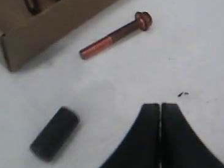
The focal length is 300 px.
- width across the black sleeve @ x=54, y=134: 0.02 metres
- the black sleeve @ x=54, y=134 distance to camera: 0.22 metres
